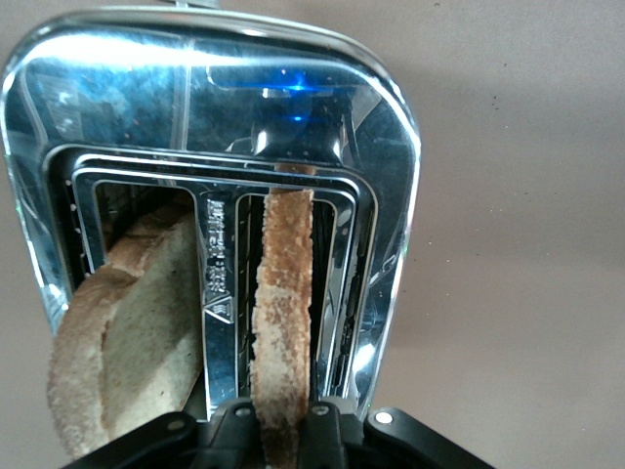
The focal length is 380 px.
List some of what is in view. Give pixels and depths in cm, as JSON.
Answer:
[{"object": "thinner bread slice", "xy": [283, 314], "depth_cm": 12.3}, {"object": "thicker slice", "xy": [127, 331], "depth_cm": 13.6}]

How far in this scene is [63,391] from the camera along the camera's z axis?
0.402ft

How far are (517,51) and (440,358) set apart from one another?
1.002 ft

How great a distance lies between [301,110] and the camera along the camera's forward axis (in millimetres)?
119

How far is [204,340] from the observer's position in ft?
0.55

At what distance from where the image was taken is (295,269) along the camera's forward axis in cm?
12.8

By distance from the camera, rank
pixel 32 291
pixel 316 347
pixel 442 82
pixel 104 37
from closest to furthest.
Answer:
pixel 104 37
pixel 316 347
pixel 442 82
pixel 32 291

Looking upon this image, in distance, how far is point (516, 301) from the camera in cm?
38.3

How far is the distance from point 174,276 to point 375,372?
104mm

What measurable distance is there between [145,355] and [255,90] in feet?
0.37

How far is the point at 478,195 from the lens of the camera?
330 mm

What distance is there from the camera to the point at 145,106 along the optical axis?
119 mm

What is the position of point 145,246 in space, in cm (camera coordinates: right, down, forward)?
(-6.8, 0.3, 15.0)

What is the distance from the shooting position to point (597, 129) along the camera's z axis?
0.997 feet

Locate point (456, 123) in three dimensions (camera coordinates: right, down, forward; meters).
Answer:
(0.113, -0.092, 0.302)

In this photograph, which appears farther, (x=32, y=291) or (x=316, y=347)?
(x=32, y=291)

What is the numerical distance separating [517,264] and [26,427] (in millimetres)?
600

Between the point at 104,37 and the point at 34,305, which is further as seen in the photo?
the point at 34,305
